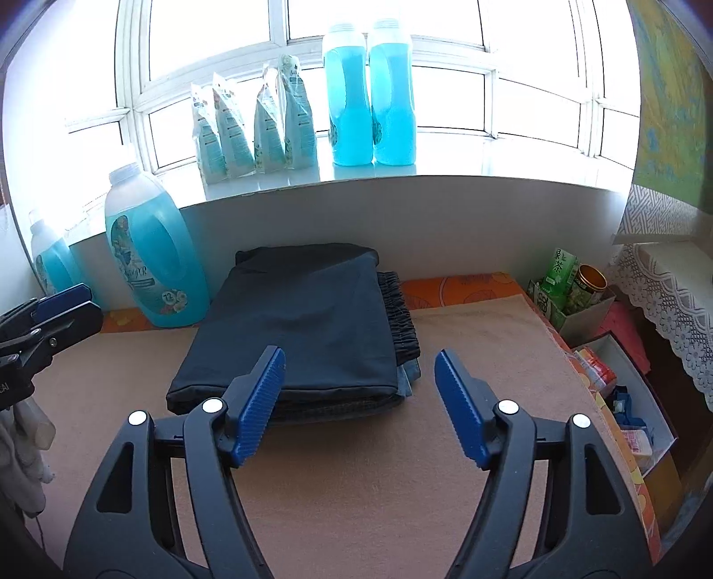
1. Find the distance between the spot at (282, 455) and the camera.
229 mm.
2. closer to camera: the spot at (580, 197) or the spot at (161, 395)?
The spot at (161, 395).
3. Is the spot at (396, 408) nearer than 500 mm to the camera or not?
Yes.
4. Please compute the straight-line distance between the spot at (422, 167) and the spot at (161, 395).
524 mm.
5. From where the camera is, is the spot at (507, 215) the more distant one compared to the spot at (191, 76)?
No.
